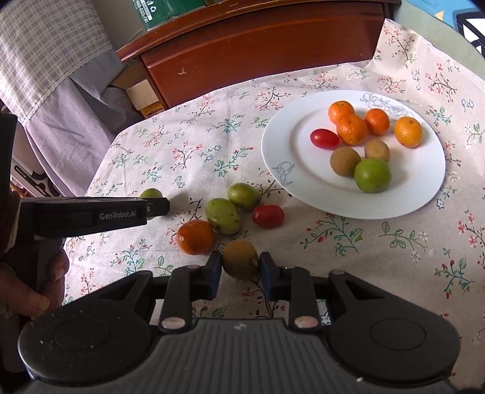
Is the red tomato at pixel x=268, y=216 more than 1.5 centimeters wide, edge to edge?
=> yep
Which of these two is further from the camera: the white plate at pixel x=299, y=166, the red tomato at pixel x=268, y=216?
=> the white plate
Measure the brown round fruit at pixel x=376, y=149 to the brown kiwi-like fruit at pixel x=344, y=159, straight line.
=> 3.3 centimeters
Determine the distance from the white plate at pixel x=299, y=166 to the red tomato at pixel x=268, y=216.
=> 6.4 centimeters
